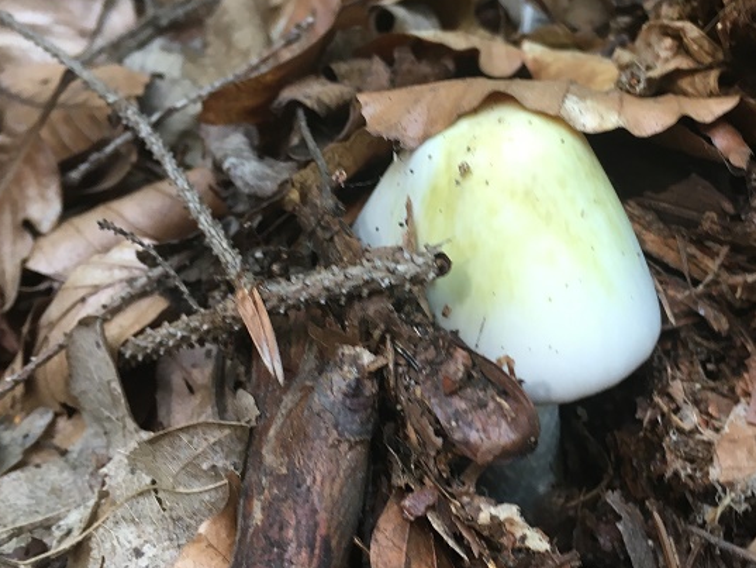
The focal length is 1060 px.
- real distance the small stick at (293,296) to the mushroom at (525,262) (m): 0.037
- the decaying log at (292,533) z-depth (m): 0.147
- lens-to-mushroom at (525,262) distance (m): 0.167
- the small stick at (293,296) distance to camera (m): 0.160
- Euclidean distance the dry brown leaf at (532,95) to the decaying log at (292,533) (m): 0.081
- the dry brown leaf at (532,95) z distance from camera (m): 0.177
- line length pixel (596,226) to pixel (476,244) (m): 0.020
